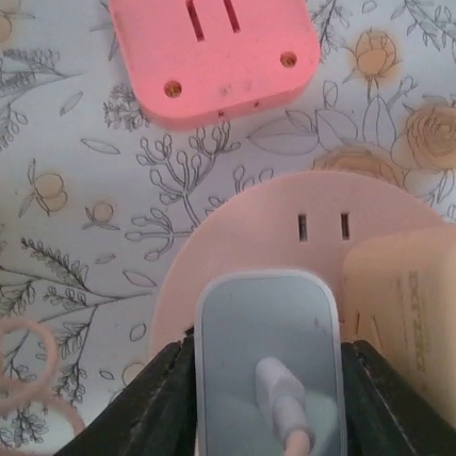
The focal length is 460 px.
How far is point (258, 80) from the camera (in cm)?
15.3
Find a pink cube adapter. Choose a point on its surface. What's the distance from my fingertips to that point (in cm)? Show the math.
Where the fingertips would meet: at (267, 365), depth ≈ 9.5 cm
Pink cube adapter: at (211, 16), depth ≈ 15.5 cm
Ahead = object depth − fingertip depth = 15.5 − 9.5 = 6.0 cm
Right of the fingertips ≈ -1.8 cm
Down from the fingertips ≈ -9.6 cm
Distance = √(ahead² + right² + down²) = √(6.0² + (-1.8)² + (-9.6)²) = 11.5 cm
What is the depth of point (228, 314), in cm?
8.7
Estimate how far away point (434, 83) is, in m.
0.178
